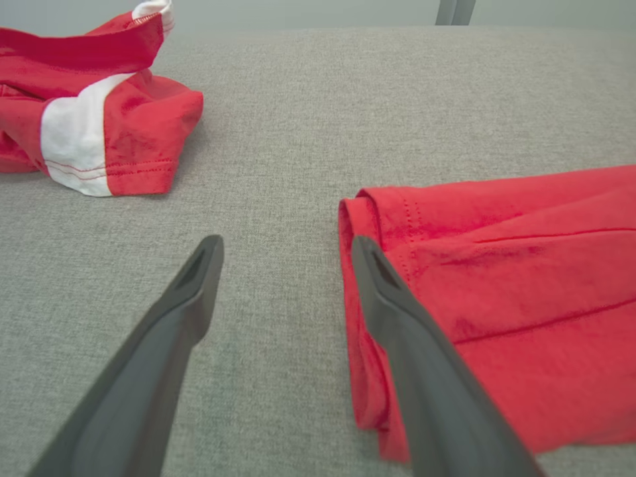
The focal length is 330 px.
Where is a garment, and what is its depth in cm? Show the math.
Pixel: (547, 262)
Endpoints: (518, 178), (540, 451)
Span in the image = √((540 - 518)² + (451 - 178)²) = 274 px
Actual span ≈ 10.8 cm
Depth = focal length · actual span / span in the image = 330 · 10.8 / 274 = 13.0 cm
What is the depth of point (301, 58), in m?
0.280
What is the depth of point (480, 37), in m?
0.289
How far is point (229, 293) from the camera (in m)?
0.145
